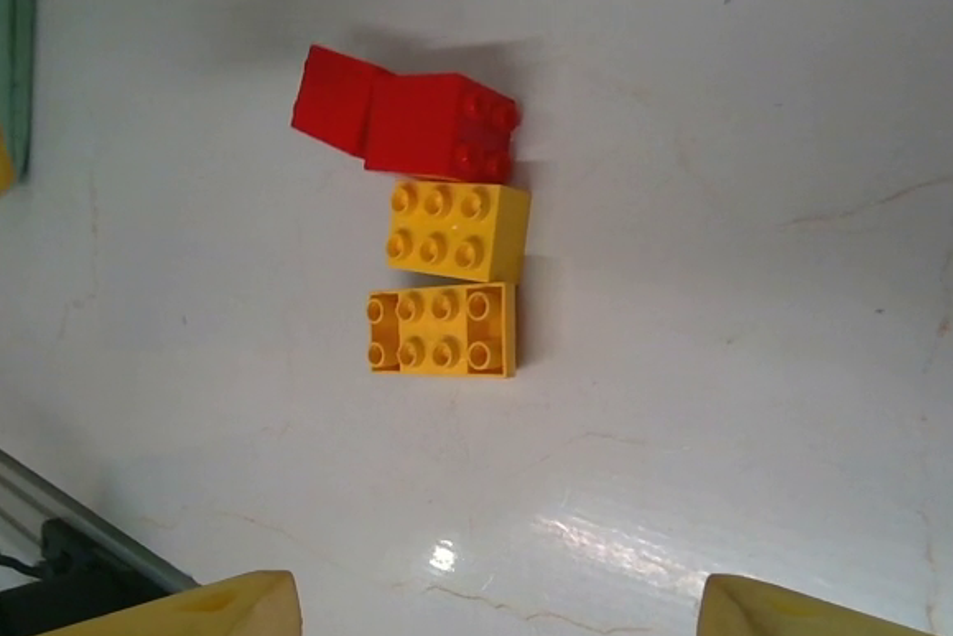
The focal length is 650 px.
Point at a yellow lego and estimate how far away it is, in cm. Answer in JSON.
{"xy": [463, 233], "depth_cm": 21.7}
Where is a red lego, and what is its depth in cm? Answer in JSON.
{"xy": [436, 126], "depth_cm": 20.6}
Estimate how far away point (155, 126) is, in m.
0.367
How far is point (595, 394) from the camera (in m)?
0.214
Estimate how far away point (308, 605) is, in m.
0.311
